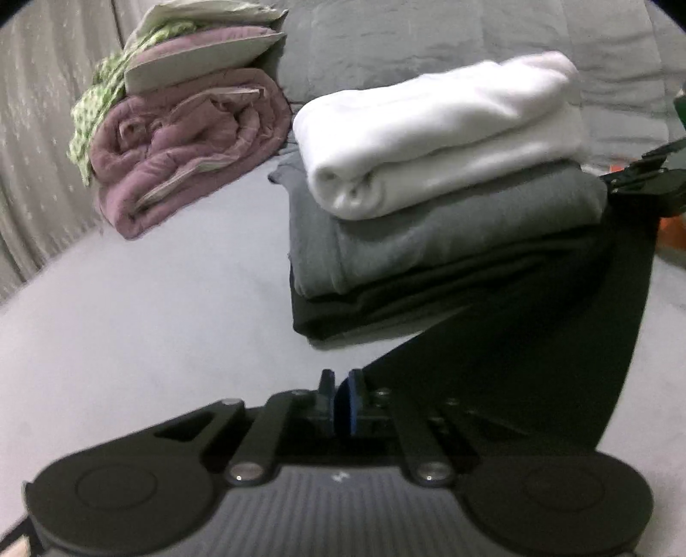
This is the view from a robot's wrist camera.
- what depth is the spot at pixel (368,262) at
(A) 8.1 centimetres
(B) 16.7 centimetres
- B
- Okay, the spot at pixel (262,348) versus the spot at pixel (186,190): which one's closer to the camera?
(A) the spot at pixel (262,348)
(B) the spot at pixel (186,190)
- A
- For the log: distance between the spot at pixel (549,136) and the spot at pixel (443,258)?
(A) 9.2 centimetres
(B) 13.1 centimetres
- A
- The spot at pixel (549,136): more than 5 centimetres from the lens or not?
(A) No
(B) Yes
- B
